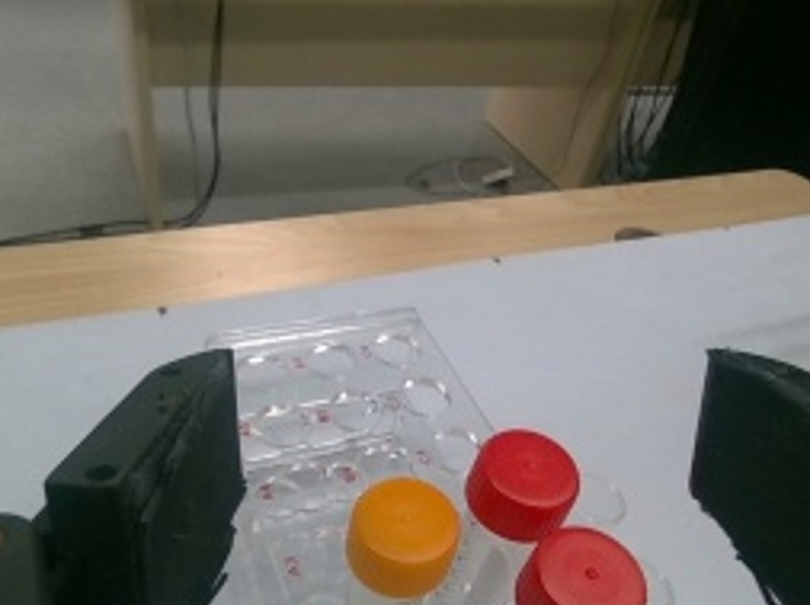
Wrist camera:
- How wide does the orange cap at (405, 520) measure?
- 2.0 centimeters
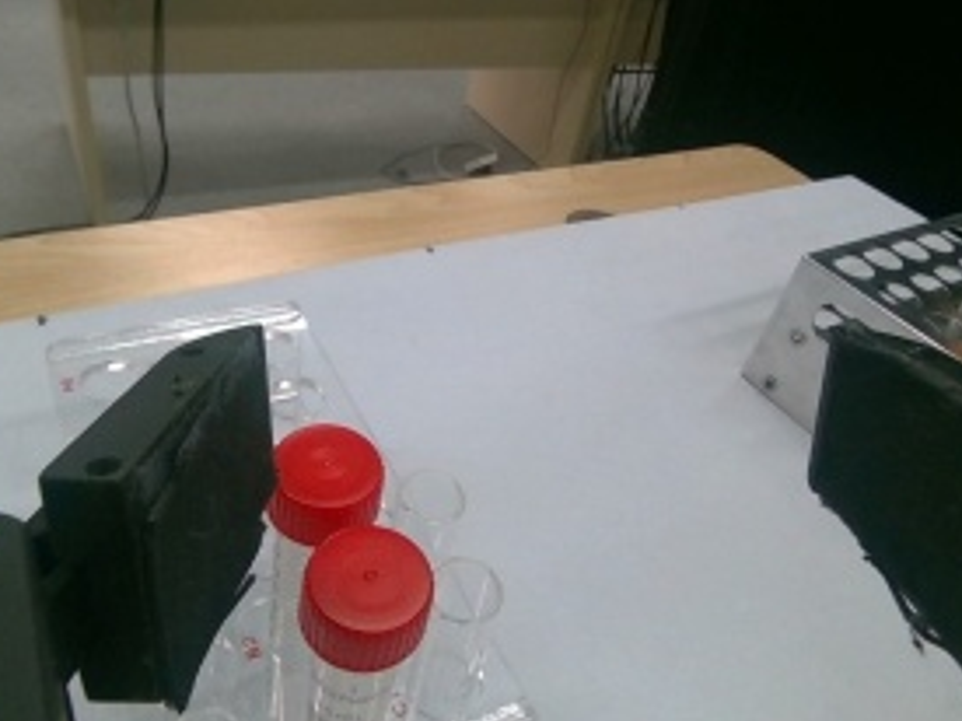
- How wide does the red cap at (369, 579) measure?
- 2.0 centimeters
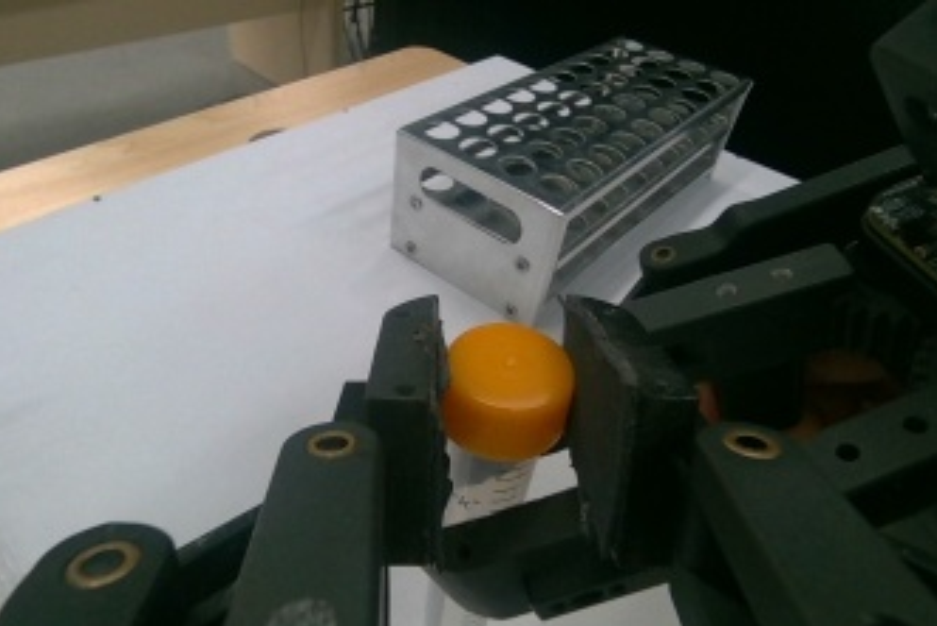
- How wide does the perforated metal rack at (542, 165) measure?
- 10.9 centimeters
